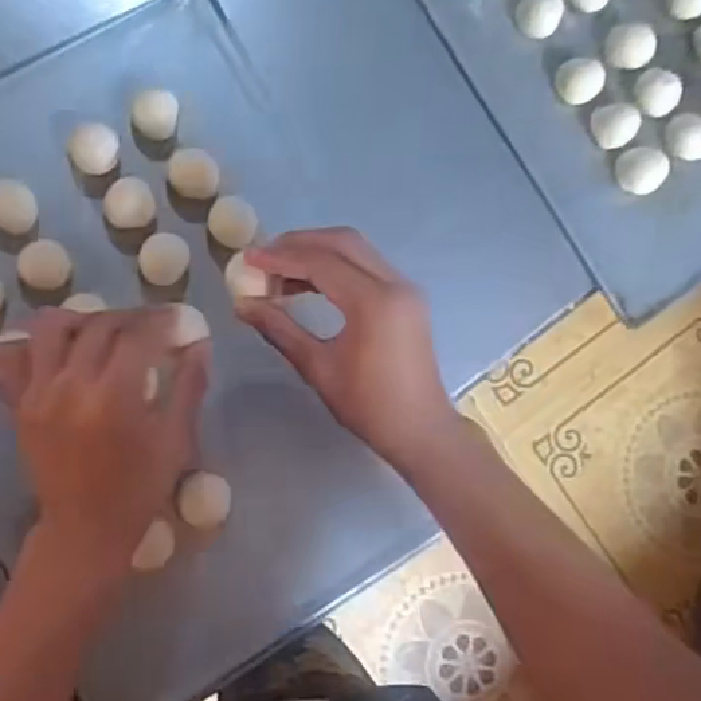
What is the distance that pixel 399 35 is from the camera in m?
0.68

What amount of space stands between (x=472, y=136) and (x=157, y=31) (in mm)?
277

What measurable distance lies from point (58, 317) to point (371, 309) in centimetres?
17.1

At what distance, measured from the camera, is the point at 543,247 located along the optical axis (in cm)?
70.7

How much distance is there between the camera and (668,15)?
2.470 feet

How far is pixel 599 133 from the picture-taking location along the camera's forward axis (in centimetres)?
70.7

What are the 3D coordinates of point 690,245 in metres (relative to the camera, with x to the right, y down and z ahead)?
(0.273, -0.087, 0.719)

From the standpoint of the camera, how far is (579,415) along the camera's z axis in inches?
64.03

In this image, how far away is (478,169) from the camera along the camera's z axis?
2.303 feet

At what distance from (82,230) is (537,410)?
1.20 metres

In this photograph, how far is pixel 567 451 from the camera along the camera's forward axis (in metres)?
1.61

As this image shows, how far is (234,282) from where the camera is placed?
48.4 centimetres

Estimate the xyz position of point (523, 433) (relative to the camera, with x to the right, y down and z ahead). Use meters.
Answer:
(0.314, 0.161, 1.590)

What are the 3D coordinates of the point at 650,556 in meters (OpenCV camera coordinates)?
(0.554, 0.398, 1.626)

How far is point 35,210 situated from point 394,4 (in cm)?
34.8

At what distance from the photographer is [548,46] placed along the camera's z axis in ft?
2.35
